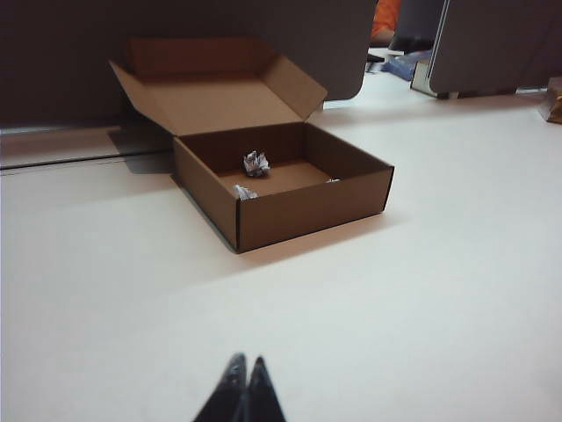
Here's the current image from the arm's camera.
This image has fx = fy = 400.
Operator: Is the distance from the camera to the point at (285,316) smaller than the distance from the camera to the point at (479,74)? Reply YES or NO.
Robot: YES
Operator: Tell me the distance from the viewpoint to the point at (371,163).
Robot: 19.8 inches
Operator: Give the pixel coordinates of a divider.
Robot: (176,27)
